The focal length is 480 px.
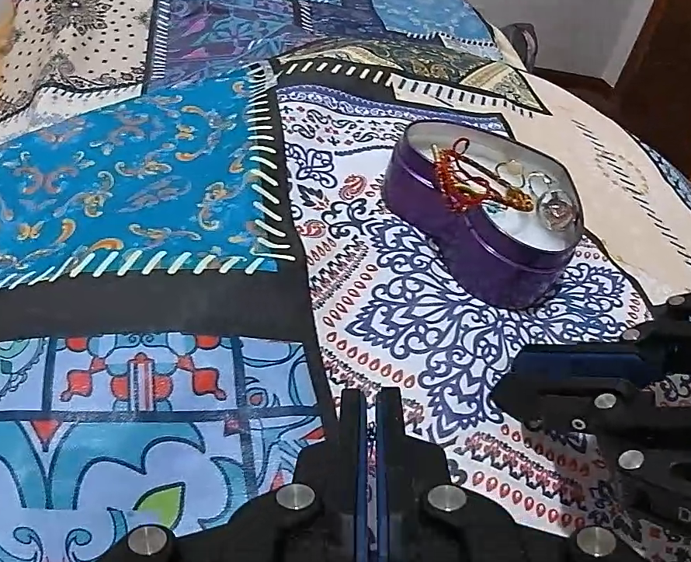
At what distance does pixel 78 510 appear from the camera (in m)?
0.12

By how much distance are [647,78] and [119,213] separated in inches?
88.59

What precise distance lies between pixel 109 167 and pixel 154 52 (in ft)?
1.11

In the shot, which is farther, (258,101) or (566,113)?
(566,113)

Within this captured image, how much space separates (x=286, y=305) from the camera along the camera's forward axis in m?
0.18

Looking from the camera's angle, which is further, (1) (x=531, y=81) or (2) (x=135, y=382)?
(1) (x=531, y=81)

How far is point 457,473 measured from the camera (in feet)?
0.49

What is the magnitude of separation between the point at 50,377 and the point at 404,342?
132 millimetres

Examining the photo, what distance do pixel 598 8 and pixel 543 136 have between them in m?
1.96

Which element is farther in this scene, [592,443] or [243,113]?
[243,113]

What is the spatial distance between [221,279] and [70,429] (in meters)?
0.08

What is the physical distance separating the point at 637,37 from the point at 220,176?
2.27 meters

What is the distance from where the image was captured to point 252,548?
2.65 inches

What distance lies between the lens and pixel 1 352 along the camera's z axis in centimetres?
13.7

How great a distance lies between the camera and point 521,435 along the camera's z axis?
161 millimetres

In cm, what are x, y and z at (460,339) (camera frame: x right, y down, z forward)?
(4.5, 2.3, 18.4)

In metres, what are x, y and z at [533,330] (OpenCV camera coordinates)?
(0.083, 0.022, 0.200)

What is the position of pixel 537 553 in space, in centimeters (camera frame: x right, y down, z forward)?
(3.1, 4.5, 6.4)

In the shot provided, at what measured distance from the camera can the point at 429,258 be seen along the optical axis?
0.692ft

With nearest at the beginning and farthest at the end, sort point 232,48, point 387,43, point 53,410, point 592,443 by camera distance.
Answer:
1. point 53,410
2. point 592,443
3. point 387,43
4. point 232,48

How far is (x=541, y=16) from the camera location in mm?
1649

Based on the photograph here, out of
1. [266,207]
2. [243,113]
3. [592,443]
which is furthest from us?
[243,113]

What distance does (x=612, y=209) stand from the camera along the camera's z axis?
29.2 centimetres
